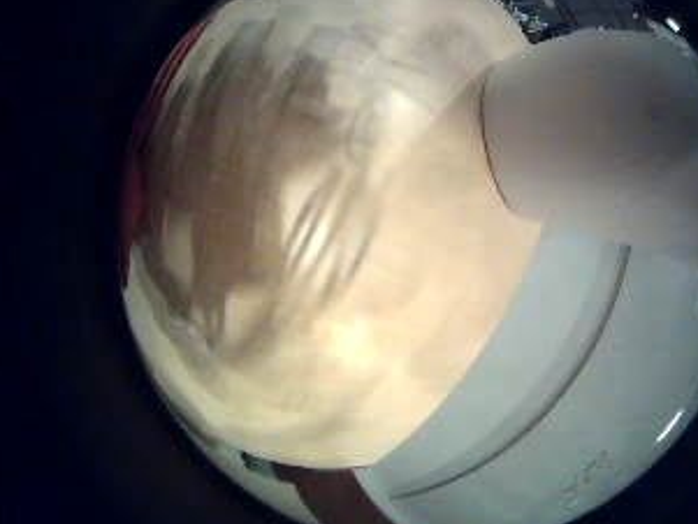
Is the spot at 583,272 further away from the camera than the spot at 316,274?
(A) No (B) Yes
B
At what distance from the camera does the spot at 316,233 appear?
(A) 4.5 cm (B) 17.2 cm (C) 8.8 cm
C
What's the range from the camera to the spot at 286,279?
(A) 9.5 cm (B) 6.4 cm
A
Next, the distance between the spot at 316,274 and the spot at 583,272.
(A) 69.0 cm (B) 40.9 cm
A
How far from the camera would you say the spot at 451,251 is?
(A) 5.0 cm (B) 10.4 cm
B
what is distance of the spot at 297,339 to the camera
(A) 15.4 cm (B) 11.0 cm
B
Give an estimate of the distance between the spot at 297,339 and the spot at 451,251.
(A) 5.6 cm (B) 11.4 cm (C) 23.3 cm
B
